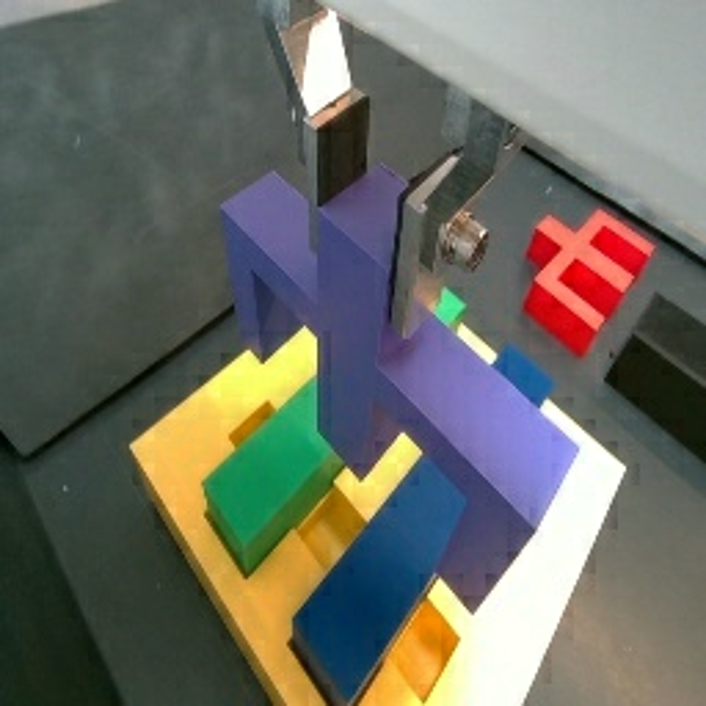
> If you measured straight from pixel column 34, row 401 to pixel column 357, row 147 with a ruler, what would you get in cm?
29.0
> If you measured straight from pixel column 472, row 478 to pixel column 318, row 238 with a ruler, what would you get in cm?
8.0
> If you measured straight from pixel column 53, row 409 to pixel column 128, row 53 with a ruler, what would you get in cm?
21.8
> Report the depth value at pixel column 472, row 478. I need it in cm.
14.0
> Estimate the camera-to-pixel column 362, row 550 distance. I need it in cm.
21.4
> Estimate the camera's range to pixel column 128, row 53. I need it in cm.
34.4
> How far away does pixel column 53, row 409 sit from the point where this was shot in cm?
31.4
